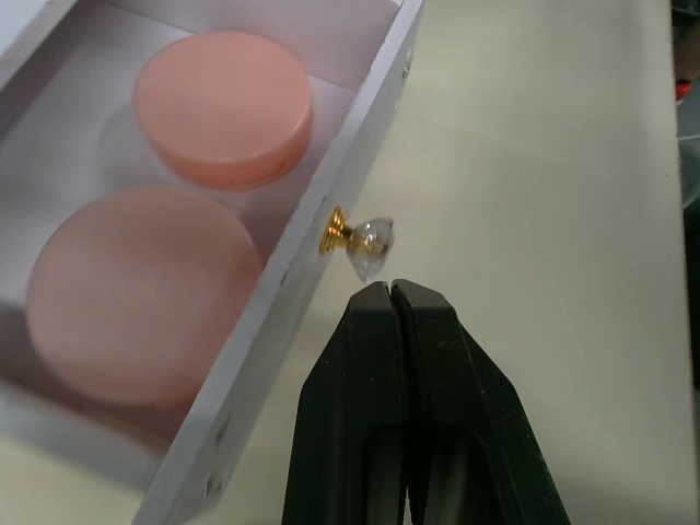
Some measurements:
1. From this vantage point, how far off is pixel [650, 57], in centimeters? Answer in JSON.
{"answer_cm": 28.3}
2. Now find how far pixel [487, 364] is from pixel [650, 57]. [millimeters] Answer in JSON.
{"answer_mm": 321}
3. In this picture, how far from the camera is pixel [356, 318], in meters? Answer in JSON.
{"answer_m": 0.074}
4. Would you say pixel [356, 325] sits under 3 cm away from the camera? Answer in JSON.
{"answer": false}
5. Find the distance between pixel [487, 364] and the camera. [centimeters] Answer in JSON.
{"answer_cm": 6.6}
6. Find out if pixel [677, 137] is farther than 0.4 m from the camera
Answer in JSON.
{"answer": false}
